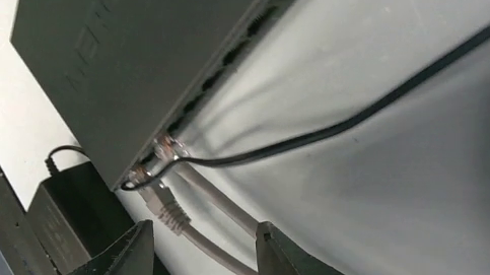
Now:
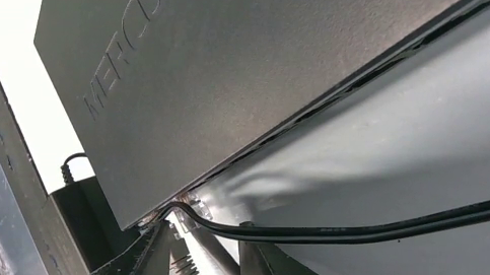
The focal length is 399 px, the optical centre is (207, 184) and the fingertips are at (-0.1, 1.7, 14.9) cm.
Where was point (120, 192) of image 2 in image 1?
[106, 151]
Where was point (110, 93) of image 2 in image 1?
[91, 61]
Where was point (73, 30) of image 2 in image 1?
[54, 15]
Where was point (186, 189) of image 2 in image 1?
[165, 126]
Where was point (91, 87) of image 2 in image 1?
[72, 62]
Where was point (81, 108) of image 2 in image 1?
[63, 85]
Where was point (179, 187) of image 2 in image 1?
[158, 122]
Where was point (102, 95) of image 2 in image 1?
[84, 65]
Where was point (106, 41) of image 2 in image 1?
[83, 14]
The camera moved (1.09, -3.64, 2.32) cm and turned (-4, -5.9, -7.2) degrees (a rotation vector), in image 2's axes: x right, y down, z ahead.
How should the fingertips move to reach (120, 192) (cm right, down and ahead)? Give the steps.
Same point in image 1: (106, 151)
Lens distortion: small
Corrected for the turn = (106, 151) rotated by (4, 5.9, 7.2) degrees = (155, 114)
Parallax in y = 114 - 192 = -78 px
Pixels from centre = 114 - 184 = -70 px
Depth = (focal length × move down - pixels from centre × move ahead) / parallax = (399 × (-3.64) - (-70) × 2.32) / (-78) = (-1452.36 - (-162.4)) / (-78) = -1289.96 / (-78) = 16.5 cm
Right of the camera = (x - centre x) × depth / focal length = (120 - 207) × 16.5 / 399 = -3.6 cm
Down from the camera = (y - centre y) × depth / focal length = (192 - 184) × 16.5 / 399 = 0.3 cm
Offset = (right, down, depth) - fingertips = (-3.6, 0.3, 16.5) - (-0.1, 1.7, 14.9) = (-3.5, -1.4, 1.6) cm
Between the fingers? no
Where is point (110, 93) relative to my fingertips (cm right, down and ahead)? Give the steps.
Same point in image 1: (91, 61)
Lens distortion: small
Corrected for the turn = (91, 61) rotated by (4, 5.9, 7.2) degrees = (150, 22)
Parallax in y = 22 - 93 = -71 px
Pixels from centre = 22 - 184 = -162 px
Depth = (focal length × move down - pixels from centre × move ahead) / parallax = (399 × (-3.64) - (-162) × 2.32) / (-71) = (-1452.36 - (-375.84)) / (-71) = -1076.52 / (-71) = 15.2 cm
Right of the camera = (x - centre x) × depth / focal length = (110 - 207) × 15.2 / 399 = -3.7 cm
Down from the camera = (y - centre y) × depth / focal length = (93 - 184) × 15.2 / 399 = -3.5 cm
Offset = (right, down, depth) - fingertips = (-3.7, -3.5, 15.2) - (-0.1, 1.7, 14.9) = (-3.6, -5.2, 0.3) cm
Between the fingers? no
